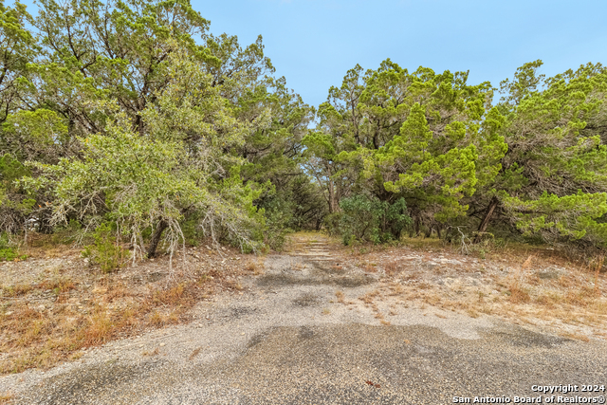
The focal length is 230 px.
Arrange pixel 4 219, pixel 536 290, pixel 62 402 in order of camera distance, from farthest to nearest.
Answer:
pixel 4 219, pixel 536 290, pixel 62 402

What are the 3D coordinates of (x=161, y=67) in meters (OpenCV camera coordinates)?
(-5.00, -4.75, 8.21)

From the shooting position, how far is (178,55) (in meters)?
6.74

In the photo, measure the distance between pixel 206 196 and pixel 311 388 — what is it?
4.69 meters

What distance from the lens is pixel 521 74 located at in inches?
504

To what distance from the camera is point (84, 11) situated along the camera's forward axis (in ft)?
30.9

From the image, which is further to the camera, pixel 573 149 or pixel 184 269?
pixel 573 149

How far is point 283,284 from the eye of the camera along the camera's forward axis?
23.1ft

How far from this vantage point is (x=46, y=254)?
7.15m

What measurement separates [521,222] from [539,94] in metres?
5.72

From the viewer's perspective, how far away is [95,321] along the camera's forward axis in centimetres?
408

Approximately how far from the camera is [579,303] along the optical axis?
548 centimetres

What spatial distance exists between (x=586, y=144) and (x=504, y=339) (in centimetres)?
988

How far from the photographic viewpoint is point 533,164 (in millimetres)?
9578

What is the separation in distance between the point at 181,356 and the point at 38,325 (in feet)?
8.73

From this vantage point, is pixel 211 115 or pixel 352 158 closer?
pixel 211 115

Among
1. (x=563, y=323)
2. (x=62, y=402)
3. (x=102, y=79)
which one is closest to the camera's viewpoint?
(x=62, y=402)

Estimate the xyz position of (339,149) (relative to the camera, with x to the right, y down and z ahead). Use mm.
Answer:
(2060, -3076, 13477)

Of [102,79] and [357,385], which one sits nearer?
[357,385]

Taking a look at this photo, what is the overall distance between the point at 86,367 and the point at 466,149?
36.2ft

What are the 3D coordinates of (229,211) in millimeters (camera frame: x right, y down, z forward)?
(-2180, 278, 6812)

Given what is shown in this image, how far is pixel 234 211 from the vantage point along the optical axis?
6828 millimetres

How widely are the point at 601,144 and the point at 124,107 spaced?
64.1 ft
